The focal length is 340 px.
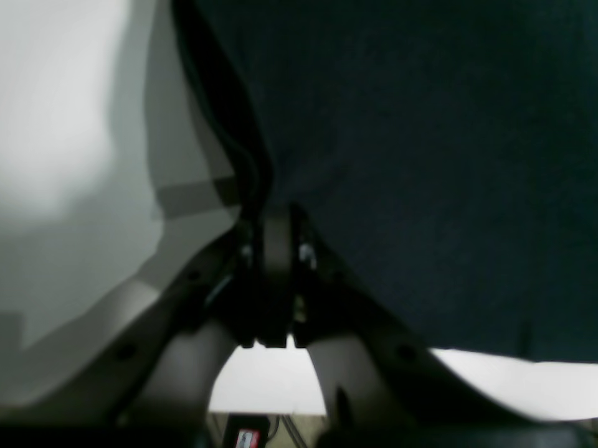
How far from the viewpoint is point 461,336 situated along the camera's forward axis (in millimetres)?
169

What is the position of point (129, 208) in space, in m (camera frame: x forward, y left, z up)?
(0.131, 0.068, 0.006)

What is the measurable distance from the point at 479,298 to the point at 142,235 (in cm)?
15.9

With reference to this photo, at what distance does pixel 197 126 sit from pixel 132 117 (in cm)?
2.6

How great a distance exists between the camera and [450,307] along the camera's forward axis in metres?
0.167

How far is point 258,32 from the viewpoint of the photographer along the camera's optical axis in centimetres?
13.0

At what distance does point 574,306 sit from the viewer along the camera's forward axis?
18.9 cm

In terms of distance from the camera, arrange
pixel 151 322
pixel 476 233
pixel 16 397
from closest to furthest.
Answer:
pixel 151 322, pixel 16 397, pixel 476 233

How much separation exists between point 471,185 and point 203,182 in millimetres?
126

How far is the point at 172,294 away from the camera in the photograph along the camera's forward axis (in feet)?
0.246

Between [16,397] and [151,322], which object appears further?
[16,397]

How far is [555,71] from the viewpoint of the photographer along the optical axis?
18.4 cm

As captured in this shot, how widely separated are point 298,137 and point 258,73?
0.095 feet

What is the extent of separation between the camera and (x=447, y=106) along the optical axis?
16.4 centimetres

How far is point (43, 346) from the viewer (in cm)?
11.8

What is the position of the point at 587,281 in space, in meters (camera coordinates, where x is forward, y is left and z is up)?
(0.192, -0.152, -0.031)

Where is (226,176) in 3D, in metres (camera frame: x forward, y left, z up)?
(0.141, 0.031, 0.020)

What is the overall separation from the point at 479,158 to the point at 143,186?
0.508 feet

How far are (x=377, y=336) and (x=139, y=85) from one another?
0.424ft

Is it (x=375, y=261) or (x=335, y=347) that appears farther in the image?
(x=375, y=261)

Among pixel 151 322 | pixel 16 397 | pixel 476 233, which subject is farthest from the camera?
pixel 476 233

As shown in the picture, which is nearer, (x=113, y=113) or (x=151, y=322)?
(x=151, y=322)

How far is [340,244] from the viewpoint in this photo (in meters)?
0.148
